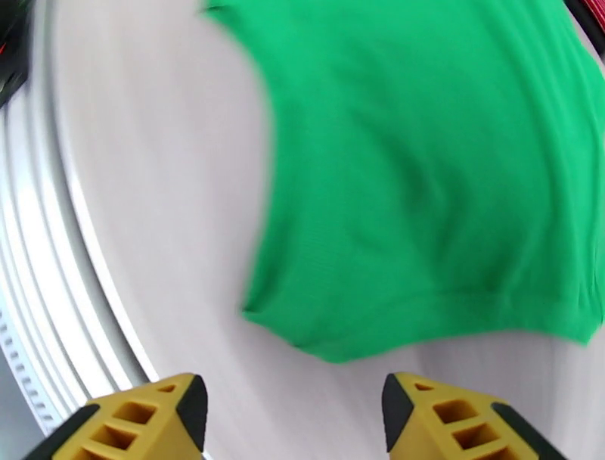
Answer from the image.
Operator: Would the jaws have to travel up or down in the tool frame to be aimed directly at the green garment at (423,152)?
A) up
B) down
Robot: A
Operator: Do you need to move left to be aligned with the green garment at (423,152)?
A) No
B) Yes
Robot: A
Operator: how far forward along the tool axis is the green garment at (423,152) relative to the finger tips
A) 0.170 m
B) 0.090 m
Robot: B
